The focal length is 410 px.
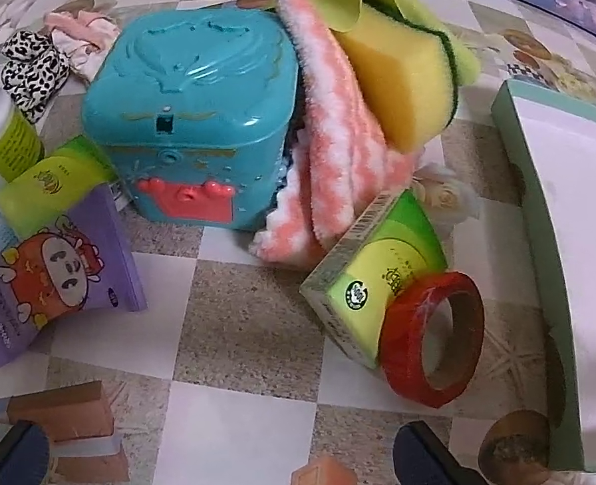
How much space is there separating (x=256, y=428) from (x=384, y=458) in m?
0.06

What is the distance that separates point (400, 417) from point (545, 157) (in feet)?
0.65

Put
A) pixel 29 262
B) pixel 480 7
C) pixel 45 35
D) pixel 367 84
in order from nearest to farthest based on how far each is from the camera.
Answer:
pixel 29 262, pixel 367 84, pixel 45 35, pixel 480 7

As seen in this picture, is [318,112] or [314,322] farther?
[314,322]

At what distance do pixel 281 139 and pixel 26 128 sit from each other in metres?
0.15

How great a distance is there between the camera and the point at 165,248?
20.0 centimetres

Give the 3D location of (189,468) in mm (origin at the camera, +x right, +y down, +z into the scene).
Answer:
(-44, 97, 153)

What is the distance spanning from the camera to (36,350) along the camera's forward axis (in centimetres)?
17.0

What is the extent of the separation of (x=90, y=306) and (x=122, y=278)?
21mm

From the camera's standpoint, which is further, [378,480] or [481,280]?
[481,280]

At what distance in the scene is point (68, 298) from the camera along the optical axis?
0.16 m

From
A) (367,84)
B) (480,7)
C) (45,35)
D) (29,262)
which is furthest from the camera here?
(480,7)

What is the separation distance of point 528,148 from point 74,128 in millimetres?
281

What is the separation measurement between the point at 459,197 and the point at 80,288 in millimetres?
204

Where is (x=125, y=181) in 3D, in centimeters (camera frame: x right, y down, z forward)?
(-7.3, -2.8, 16.5)

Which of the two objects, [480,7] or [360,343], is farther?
[480,7]

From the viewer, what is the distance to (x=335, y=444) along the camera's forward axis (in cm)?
16.2

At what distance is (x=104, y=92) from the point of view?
0.14m

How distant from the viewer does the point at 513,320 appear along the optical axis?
0.19 m

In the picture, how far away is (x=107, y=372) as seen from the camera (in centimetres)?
16.9

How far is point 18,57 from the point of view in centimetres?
22.8

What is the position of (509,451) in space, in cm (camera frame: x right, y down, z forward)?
(11.0, 9.4, 16.3)

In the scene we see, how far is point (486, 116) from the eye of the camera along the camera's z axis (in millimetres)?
255
